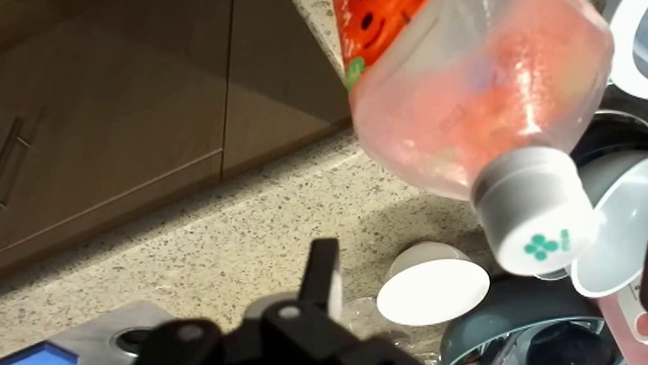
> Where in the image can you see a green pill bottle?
I can't tell, because I don't see any green pill bottle.
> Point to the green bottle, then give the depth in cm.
The camera can't see the green bottle from here.
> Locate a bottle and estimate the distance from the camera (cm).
(484, 75), 16.4 centimetres
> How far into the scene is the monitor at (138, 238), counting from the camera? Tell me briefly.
I'd need a view that shows the monitor, and this one doesn't.
